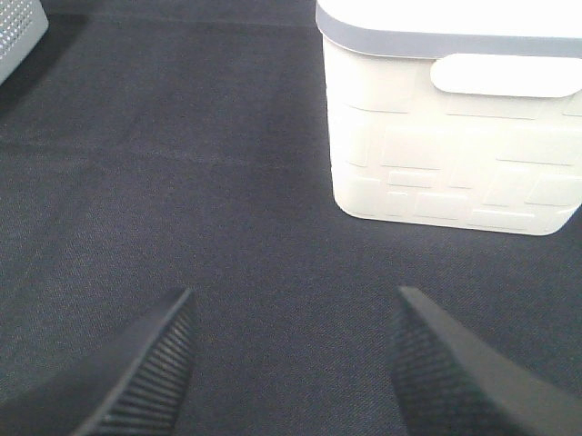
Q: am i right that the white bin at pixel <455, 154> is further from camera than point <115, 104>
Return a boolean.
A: false
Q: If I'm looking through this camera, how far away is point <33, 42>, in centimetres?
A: 68.2 centimetres
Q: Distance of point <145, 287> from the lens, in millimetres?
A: 412 millimetres
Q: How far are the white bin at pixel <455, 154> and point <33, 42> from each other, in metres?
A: 0.636 metres
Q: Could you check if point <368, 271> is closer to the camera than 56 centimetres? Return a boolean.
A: true
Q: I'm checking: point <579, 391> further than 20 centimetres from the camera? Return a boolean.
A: true
